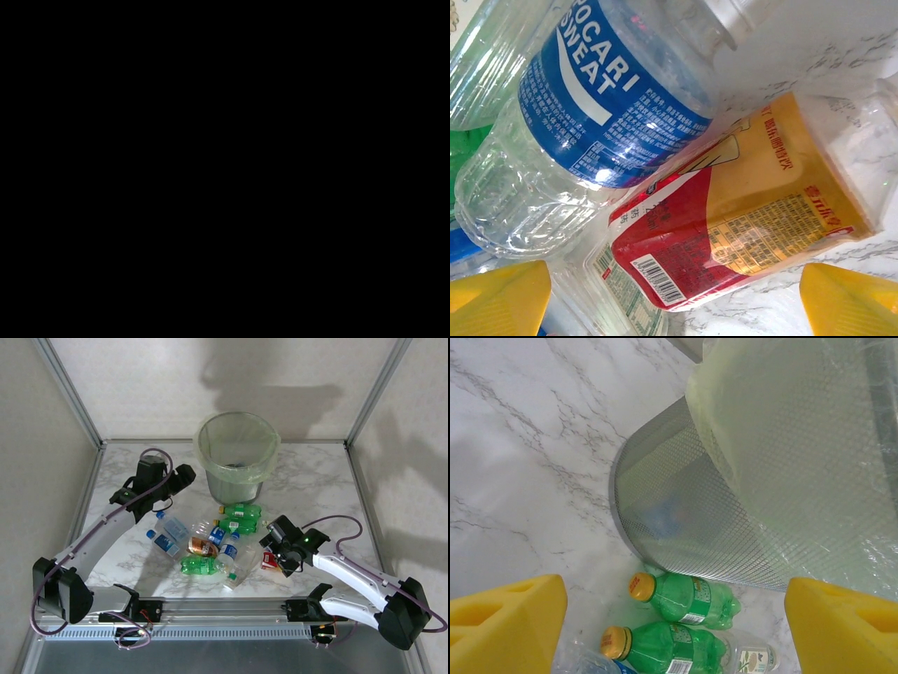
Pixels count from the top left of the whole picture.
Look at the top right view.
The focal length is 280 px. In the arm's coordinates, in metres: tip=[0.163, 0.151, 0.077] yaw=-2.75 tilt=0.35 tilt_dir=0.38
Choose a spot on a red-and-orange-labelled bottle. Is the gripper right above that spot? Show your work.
Red-and-orange-labelled bottle: at (730, 224)
Going straight down, the gripper lands at: (684, 257)
Offset right in the image ≈ 0.015 m
Offset up in the image ≈ 0.019 m
Image right, in the arm's axes = (cos(yaw), sin(yaw)) = (cos(-2.75), sin(-2.75)) = (-0.924, -0.382)
Image up, in the arm's axes = (-sin(yaw), cos(yaw)) = (0.382, -0.924)
Move = offset right × image right + offset up × image up = 0.015 × (-0.924, -0.382) + 0.019 × (0.382, -0.924) = (-0.007, -0.023) m
Target = tip + move = (0.163, 0.151) + (-0.007, -0.023) = (0.156, 0.128) m
Length of the move = √((-0.007)² + (-0.023)²) = 0.024 m
Lined up (within 0.02 m)? 0.024 ≥ 0.02, so no
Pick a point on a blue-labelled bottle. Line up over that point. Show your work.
Blue-labelled bottle: at (604, 92)
Going straight down, the gripper lands at: (684, 257)
Offset right in the image ≈ -0.023 m
Offset up in the image ≈ 0.059 m
Image right, in the arm's axes = (cos(yaw), sin(yaw)) = (cos(-2.75), sin(-2.75)) = (-0.924, -0.382)
Image up, in the arm's axes = (-sin(yaw), cos(yaw)) = (0.382, -0.924)
Move = offset right × image right + offset up × image up = -0.023 × (-0.924, -0.382) + 0.059 × (0.382, -0.924) = (0.044, -0.046) m
Target = tip + move = (0.163, 0.151) + (0.044, -0.046) = (0.207, 0.105) m
Length of the move = √(0.044² + (-0.046)²) = 0.064 m
Lined up before the move (within 0.02 m)? 0.064 ≥ 0.02, so no
